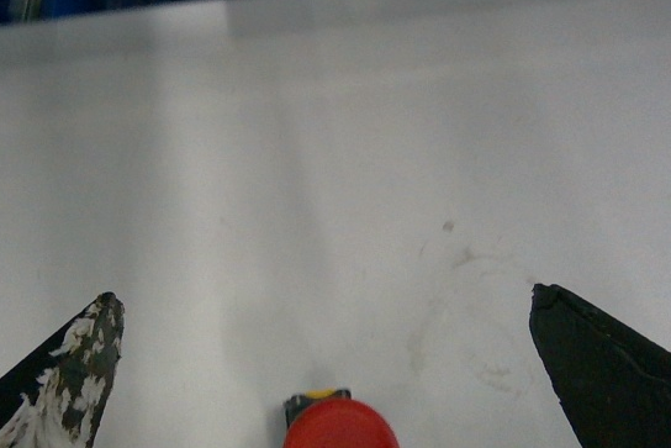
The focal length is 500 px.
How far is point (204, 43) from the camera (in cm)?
30.0
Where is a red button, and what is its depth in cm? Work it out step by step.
Pixel: (341, 444)
Edges: (286, 434), (394, 434)
Size in pixels = 394 - 286 = 108 px
Real size ≈ 3.3 cm
Depth = focal length × real size / size in pixels = 500 × 3.3 / 108 = 15.3 cm
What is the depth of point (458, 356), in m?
0.233
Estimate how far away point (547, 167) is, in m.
0.272
